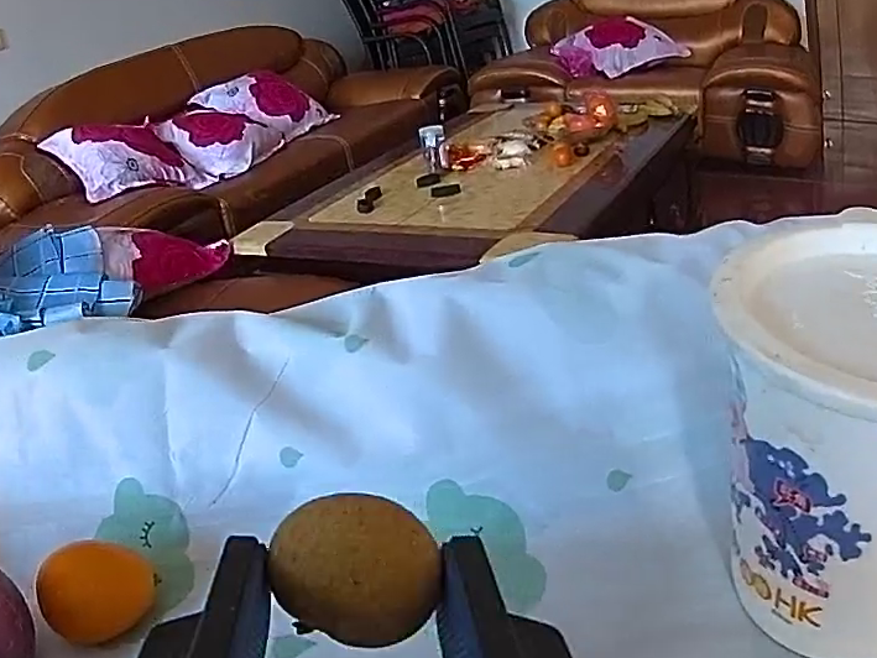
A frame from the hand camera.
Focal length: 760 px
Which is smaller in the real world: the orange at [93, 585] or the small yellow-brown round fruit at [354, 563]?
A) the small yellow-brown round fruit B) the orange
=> A
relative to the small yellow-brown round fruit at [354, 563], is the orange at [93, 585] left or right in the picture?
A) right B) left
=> B
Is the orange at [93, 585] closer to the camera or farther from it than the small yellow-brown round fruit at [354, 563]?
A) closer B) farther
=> B
